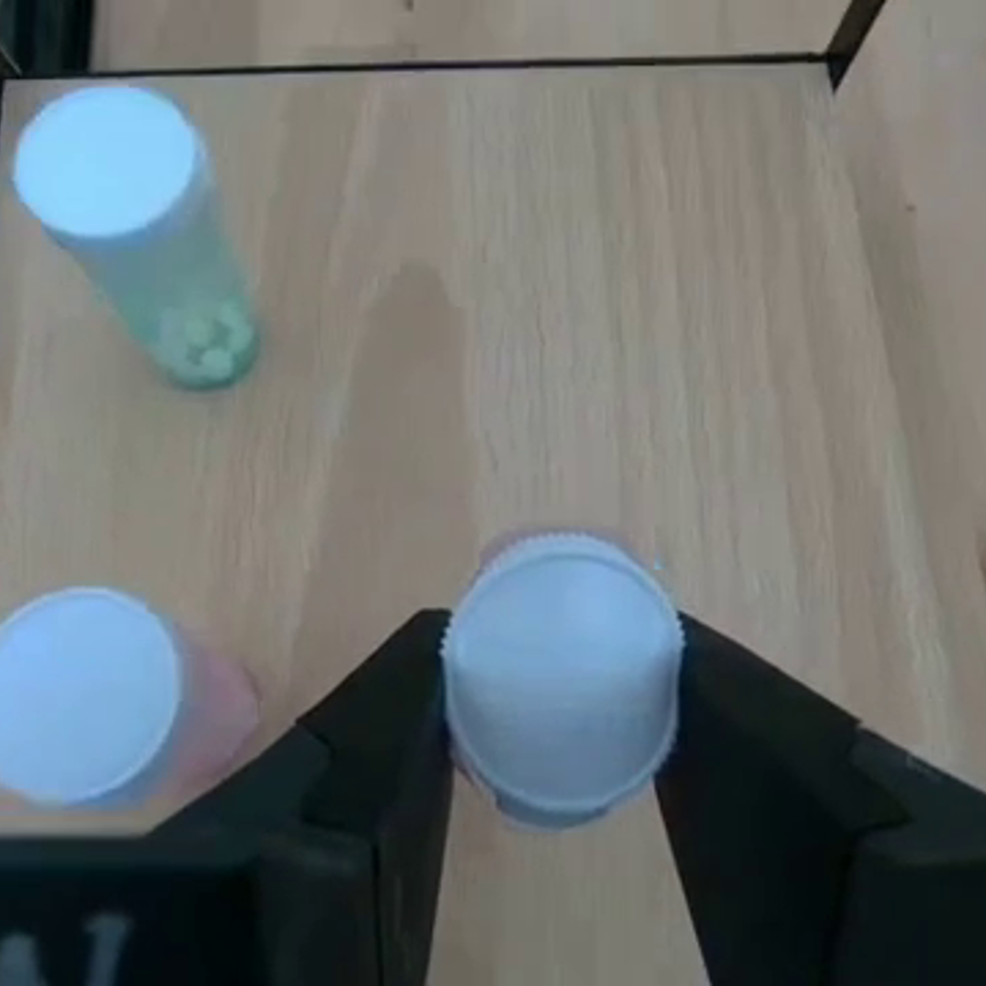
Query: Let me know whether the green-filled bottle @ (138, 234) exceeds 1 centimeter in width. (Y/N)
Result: Y
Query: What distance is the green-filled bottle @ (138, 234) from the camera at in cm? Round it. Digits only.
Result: 13
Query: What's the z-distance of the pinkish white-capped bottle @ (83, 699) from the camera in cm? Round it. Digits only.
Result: 11
